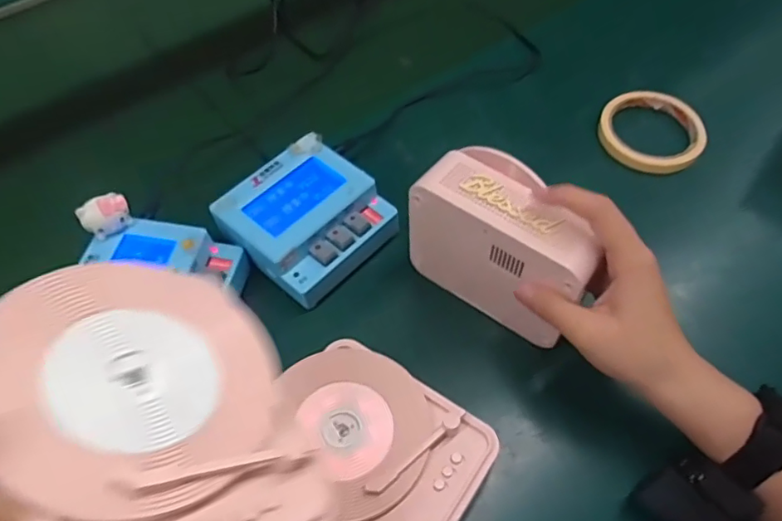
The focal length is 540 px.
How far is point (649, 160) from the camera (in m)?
0.479
